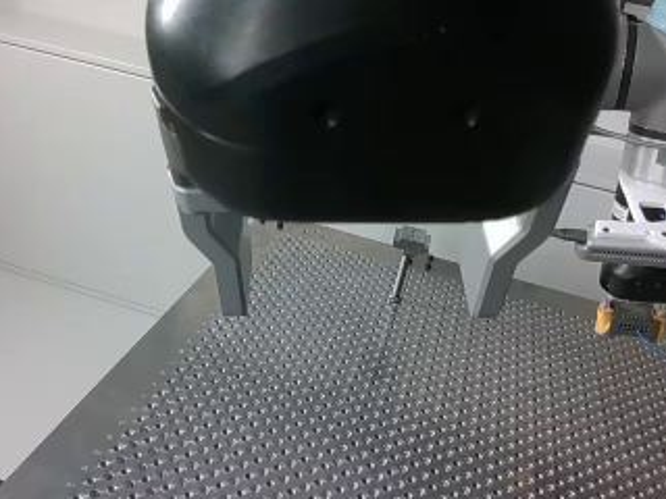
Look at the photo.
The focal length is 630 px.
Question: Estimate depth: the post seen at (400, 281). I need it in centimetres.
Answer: 85.2

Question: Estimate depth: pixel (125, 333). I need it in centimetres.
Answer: 175.7

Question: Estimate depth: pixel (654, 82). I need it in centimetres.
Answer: 55.7

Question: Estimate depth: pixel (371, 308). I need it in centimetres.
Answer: 83.7

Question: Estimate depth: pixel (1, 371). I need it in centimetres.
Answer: 155.3

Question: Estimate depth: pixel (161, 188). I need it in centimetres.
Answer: 162.9

